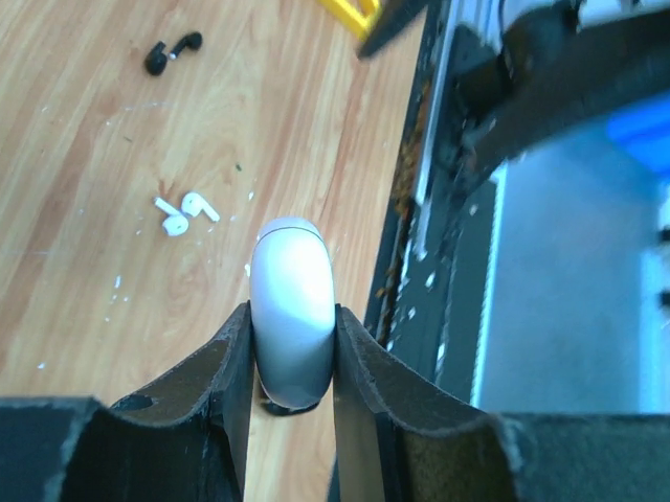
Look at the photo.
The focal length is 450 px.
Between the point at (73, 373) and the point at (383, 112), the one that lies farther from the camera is the point at (383, 112).
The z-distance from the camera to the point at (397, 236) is 47 centimetres.
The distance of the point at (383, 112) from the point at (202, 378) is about 43 centimetres.
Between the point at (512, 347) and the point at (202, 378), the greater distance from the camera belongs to the point at (512, 347).
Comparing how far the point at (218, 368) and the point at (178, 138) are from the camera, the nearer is the point at (218, 368).
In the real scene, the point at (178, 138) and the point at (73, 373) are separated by 19 centimetres, point to point.
